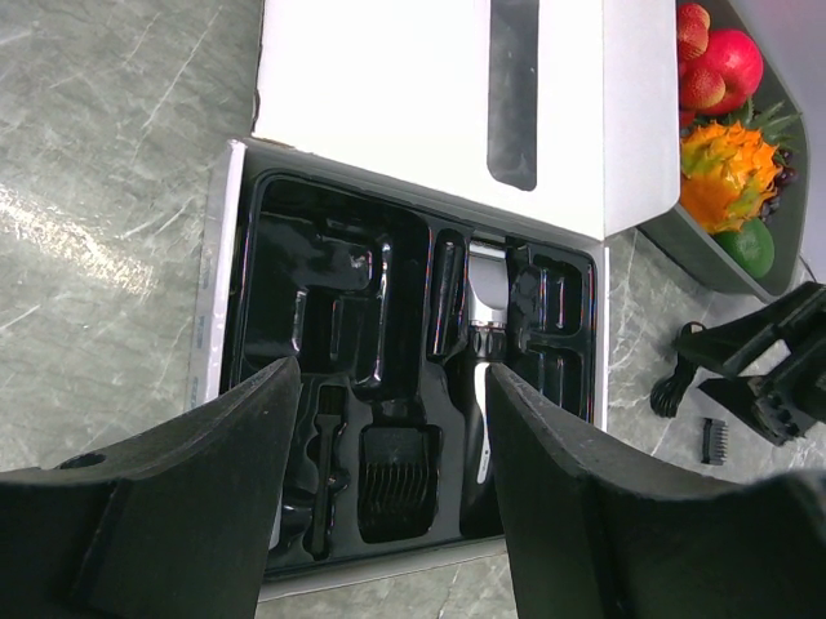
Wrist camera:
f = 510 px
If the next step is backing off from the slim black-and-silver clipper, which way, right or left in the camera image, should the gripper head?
Left
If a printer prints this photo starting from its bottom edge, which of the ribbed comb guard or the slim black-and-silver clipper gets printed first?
The ribbed comb guard
